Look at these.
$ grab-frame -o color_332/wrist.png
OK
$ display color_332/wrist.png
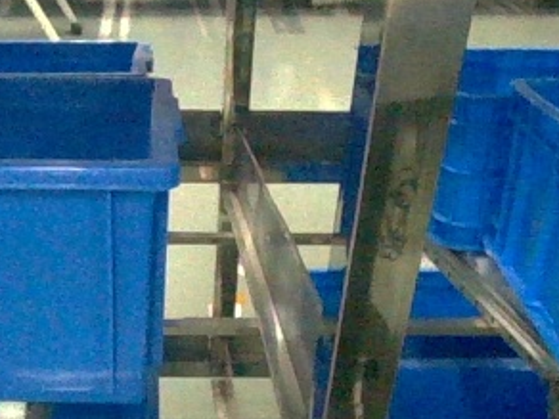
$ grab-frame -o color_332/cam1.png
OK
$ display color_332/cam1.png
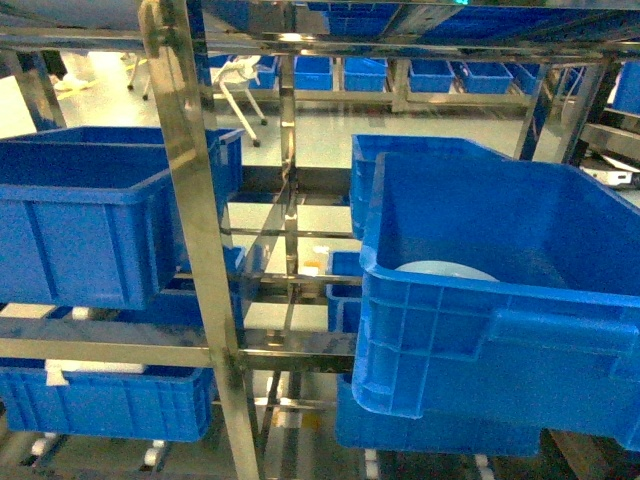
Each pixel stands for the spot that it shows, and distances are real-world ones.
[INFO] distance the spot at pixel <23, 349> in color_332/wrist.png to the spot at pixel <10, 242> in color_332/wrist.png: 7.6 centimeters
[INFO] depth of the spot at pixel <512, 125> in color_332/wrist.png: 71.6 centimeters
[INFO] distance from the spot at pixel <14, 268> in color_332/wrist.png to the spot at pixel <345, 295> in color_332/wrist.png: 20.3 centimeters
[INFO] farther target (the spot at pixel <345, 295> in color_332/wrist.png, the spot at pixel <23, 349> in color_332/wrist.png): The spot at pixel <23, 349> in color_332/wrist.png
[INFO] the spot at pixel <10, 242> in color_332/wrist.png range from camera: 45.2 centimeters
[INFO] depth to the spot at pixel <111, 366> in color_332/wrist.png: 49.0 centimeters
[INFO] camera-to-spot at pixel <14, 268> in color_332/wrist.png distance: 46.0 centimeters
